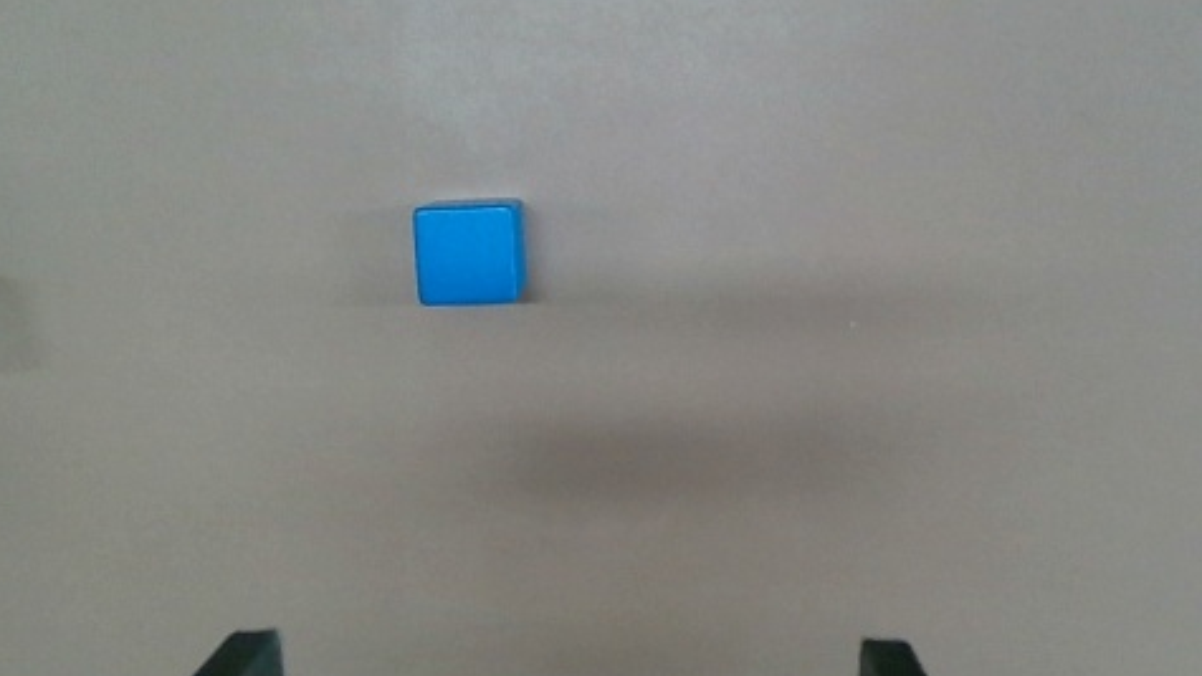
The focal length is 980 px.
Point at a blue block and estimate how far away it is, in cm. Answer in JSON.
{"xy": [466, 241], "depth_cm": 48.9}
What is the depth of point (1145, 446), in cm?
56.7
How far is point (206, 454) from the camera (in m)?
0.555
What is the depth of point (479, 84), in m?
0.521
